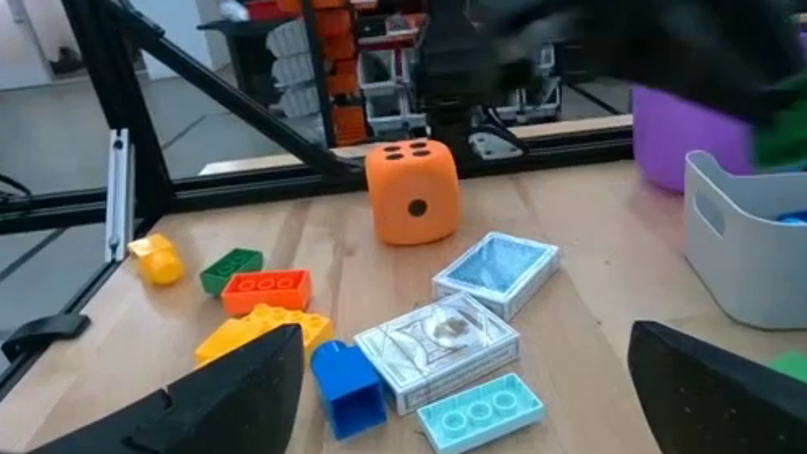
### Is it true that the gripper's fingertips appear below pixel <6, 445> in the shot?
No.

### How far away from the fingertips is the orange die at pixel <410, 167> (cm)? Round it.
About 35 centimeters.

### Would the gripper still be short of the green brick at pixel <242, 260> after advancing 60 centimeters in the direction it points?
No.

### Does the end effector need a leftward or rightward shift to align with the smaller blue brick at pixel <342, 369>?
Left.

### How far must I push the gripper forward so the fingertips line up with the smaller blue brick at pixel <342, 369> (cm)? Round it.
About 17 centimeters.

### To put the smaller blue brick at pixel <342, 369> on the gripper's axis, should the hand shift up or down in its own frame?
Down.

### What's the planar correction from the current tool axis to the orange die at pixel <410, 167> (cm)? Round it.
Left: 2 centimeters / down: 3 centimeters.

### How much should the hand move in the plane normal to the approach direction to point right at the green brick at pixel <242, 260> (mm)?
Left: 163 millimeters / down: 111 millimeters.

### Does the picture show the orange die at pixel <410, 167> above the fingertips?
Yes.

